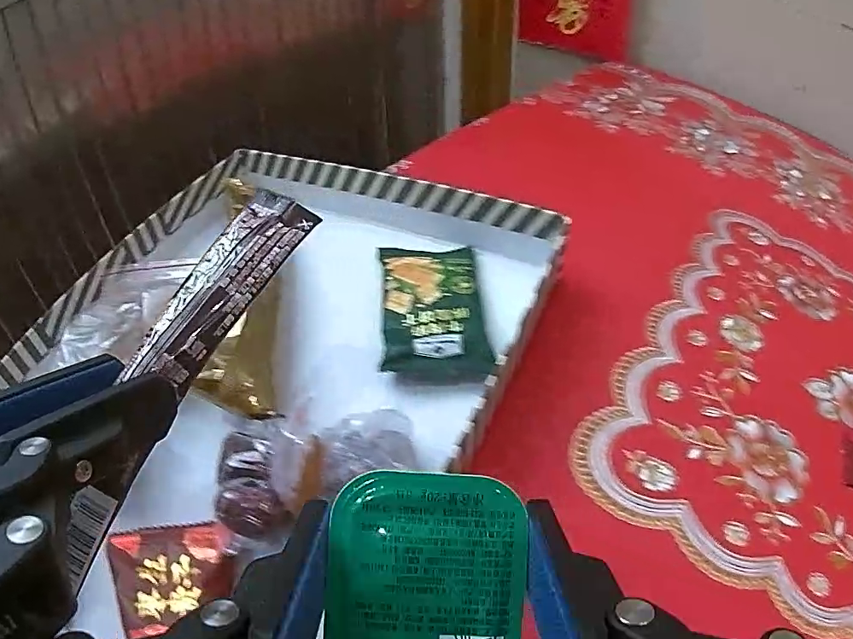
Input: Teleop here, how wide is the green packet located at x=433, y=311 so I can set the jaws? Give it in cm.
Output: 4.9 cm
Input: Work out how far the green packet located at x=433, y=311 is from the camera's viewpoint. Give it in cm.
Output: 24.7 cm
Input: Could you tell me how far apart the green packet located at x=433, y=311 and the green sauce cup located at x=424, y=584 really are? Give it in cm.
Output: 16.0 cm
Input: what depth is the red patterned cloth located at x=816, y=277 at
Give it in cm.
Output: 28.8 cm
Input: How much distance separates the camera from the green sauce cup located at x=424, y=584? Give it in cm.
Output: 10.5 cm
